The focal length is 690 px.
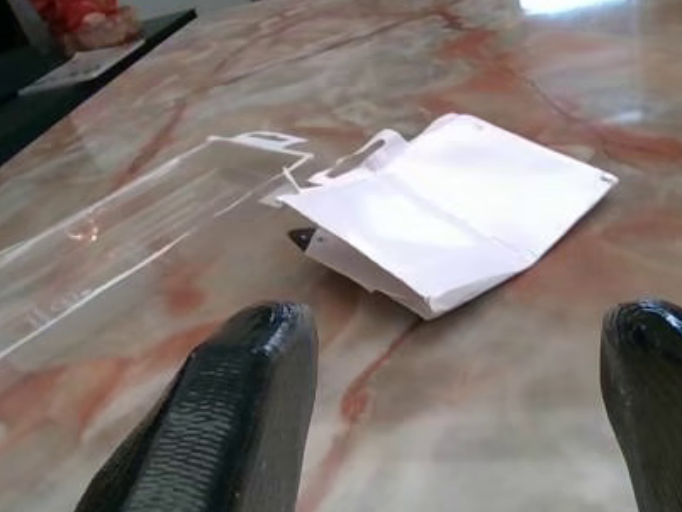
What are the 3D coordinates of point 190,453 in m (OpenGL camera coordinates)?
(-0.013, -0.018, -0.063)

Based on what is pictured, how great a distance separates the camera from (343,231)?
249 millimetres

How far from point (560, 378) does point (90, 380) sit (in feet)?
0.576

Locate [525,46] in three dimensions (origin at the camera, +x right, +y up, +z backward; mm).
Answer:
(119, 135, -435)

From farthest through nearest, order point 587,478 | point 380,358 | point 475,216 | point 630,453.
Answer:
point 475,216, point 380,358, point 587,478, point 630,453

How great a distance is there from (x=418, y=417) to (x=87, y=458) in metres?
0.111

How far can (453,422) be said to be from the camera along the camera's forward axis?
18.7cm

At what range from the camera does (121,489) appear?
6.2cm

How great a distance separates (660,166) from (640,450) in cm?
20.6

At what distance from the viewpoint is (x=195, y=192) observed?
387mm

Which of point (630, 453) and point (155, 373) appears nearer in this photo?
point (630, 453)

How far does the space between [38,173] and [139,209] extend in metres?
0.165

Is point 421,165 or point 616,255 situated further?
point 421,165

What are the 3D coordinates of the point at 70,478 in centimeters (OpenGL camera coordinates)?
(-8.5, -7.0, -22.3)

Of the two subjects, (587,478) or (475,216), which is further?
(475,216)

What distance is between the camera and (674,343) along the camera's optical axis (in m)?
0.077

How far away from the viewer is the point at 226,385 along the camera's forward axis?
0.234ft

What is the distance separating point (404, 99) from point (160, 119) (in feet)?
0.702

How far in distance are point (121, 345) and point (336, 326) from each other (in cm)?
9.7

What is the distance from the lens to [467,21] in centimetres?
52.2

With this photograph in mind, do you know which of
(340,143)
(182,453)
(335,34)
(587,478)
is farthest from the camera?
(335,34)

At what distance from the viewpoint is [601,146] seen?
0.293m

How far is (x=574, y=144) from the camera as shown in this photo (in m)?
0.300
